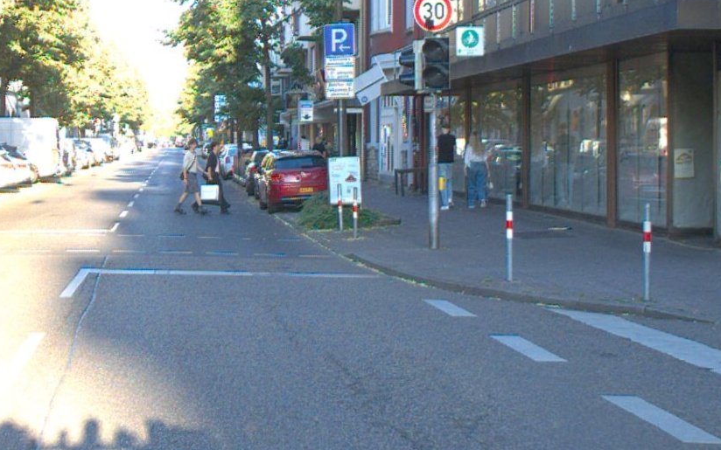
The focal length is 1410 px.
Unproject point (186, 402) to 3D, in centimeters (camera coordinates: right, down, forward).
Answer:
(-102, 99, 828)

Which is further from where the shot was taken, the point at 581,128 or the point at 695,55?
the point at 581,128

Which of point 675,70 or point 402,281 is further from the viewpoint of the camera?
point 675,70

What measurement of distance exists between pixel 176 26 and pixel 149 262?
36196 mm

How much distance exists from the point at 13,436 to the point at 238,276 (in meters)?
9.76

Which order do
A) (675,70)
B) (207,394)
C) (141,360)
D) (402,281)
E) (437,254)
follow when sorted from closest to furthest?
1. (207,394)
2. (141,360)
3. (402,281)
4. (437,254)
5. (675,70)

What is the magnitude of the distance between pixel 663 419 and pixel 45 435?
343 centimetres

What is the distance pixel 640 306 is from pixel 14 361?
22.8 feet

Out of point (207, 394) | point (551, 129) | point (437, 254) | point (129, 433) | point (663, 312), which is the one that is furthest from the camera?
point (551, 129)

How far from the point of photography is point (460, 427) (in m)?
7.74

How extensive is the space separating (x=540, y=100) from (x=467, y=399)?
71.8 ft

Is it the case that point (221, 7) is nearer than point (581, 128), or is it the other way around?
point (581, 128)

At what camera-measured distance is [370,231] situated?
25.9 meters

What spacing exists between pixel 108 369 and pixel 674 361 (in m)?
4.08

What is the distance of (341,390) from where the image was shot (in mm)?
8932

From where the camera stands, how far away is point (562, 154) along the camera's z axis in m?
28.4

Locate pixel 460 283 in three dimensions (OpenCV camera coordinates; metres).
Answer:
(1.12, 0.63, 16.39)

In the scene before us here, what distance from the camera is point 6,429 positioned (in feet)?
24.2

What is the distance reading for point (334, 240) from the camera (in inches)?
962

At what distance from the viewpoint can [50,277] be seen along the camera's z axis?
16.3 meters

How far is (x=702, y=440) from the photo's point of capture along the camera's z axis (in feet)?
24.9

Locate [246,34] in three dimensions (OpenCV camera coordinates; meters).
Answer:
(-4.14, -6.60, 51.07)

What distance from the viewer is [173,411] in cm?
804
